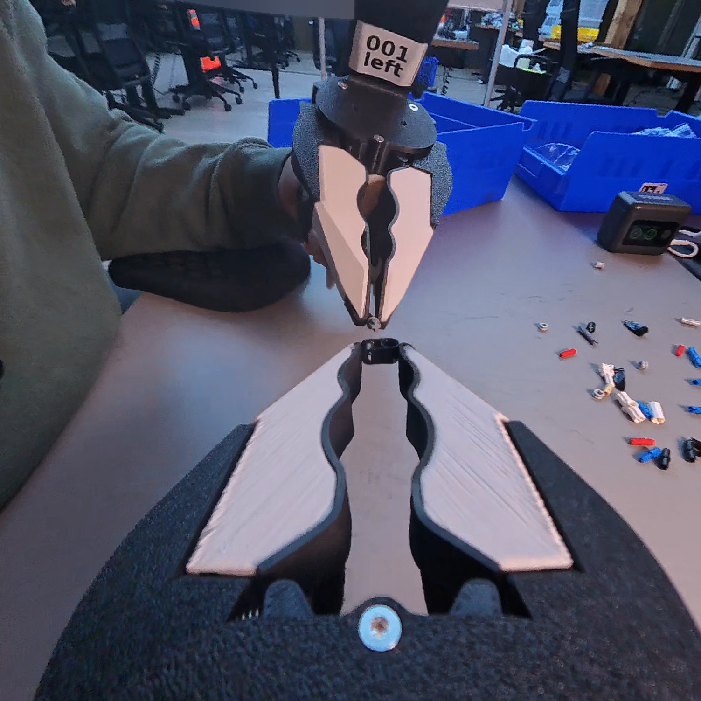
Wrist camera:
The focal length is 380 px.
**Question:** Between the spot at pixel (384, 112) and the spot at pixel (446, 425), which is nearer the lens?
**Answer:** The spot at pixel (446, 425).

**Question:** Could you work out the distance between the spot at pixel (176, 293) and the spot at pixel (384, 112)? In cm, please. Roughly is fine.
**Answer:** About 22 centimeters.

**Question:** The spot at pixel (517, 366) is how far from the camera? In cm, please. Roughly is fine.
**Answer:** About 29 centimeters.

